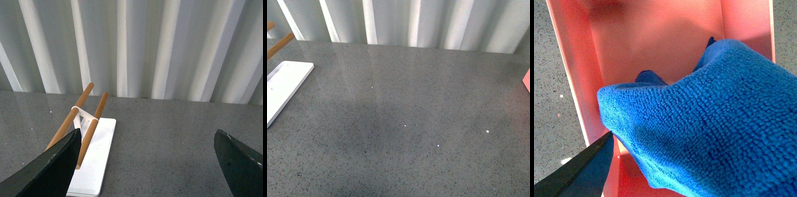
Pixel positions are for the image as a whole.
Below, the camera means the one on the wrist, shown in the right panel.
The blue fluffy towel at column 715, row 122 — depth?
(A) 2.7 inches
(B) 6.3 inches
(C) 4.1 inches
(A) 2.7 inches
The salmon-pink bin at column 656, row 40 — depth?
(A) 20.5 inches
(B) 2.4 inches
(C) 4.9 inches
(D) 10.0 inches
(D) 10.0 inches
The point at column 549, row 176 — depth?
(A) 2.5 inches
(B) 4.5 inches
(A) 2.5 inches
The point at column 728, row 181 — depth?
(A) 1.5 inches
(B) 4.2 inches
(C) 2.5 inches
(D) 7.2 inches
(C) 2.5 inches
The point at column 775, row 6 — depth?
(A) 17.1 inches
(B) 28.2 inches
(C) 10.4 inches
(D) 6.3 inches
(C) 10.4 inches
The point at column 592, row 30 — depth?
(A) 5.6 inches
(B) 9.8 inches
(B) 9.8 inches
